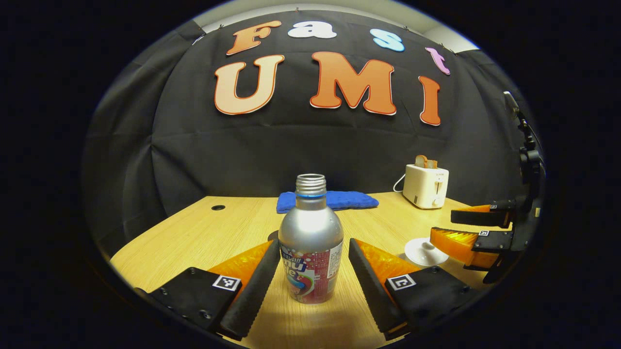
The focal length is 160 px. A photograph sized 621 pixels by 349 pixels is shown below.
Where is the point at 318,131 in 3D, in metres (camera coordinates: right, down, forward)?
(0.028, -0.192, 0.542)

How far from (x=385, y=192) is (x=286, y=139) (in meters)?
0.501

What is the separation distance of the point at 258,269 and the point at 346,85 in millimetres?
651

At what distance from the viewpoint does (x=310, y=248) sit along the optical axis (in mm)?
118

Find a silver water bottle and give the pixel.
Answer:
[310,242]

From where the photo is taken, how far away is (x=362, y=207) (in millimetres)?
492

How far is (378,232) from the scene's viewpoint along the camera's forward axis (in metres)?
0.339

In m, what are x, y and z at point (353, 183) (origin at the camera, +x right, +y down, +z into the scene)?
(0.173, 0.027, 0.620)

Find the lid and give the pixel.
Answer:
(423, 251)

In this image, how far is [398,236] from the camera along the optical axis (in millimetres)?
311

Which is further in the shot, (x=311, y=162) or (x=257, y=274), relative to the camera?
(x=311, y=162)

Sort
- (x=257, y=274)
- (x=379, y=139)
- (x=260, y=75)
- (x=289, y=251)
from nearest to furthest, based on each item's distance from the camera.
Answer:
(x=257, y=274) → (x=289, y=251) → (x=260, y=75) → (x=379, y=139)

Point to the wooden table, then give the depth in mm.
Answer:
(204, 232), 311 mm

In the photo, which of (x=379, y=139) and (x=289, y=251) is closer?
(x=289, y=251)

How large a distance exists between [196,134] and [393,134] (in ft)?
2.704

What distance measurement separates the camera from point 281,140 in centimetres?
53.8

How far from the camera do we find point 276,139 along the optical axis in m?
0.535

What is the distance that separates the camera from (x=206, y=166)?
530mm

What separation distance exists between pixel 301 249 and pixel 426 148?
0.777 m

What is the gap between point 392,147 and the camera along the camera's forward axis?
59.4 centimetres
